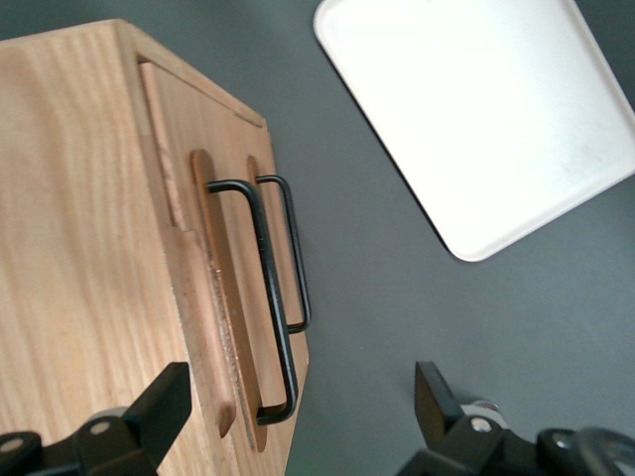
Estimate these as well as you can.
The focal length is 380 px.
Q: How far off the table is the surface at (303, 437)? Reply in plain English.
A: Relative to the table, the height of the surface at (303, 437) is 0.0 cm.
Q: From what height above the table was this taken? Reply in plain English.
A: The lens's height over the table is 51.8 cm.
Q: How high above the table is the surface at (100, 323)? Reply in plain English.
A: Relative to the table, the height of the surface at (100, 323) is 34.0 cm.
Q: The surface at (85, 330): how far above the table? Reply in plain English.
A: Measured up from the table, the surface at (85, 330) is at 34.0 cm.
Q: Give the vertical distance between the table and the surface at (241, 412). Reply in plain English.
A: The surface at (241, 412) is 29.9 cm above the table.
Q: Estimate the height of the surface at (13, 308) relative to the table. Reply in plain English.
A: Relative to the table, the height of the surface at (13, 308) is 33.9 cm.
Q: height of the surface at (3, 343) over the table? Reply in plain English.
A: Relative to the table, the height of the surface at (3, 343) is 33.9 cm.
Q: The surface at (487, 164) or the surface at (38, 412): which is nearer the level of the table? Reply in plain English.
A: The one that's lower is the surface at (487, 164).
